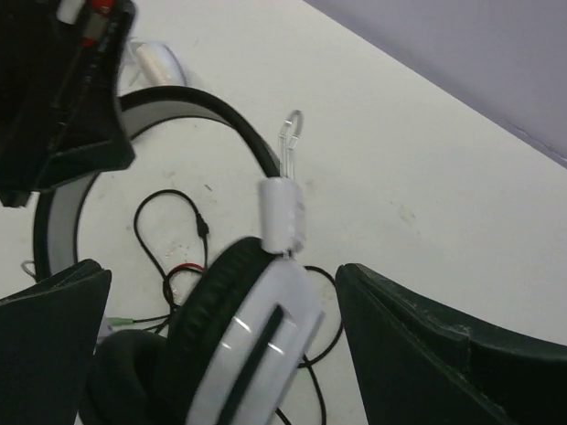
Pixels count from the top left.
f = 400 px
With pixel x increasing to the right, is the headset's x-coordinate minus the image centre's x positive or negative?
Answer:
Negative
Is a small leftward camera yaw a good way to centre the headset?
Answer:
Yes
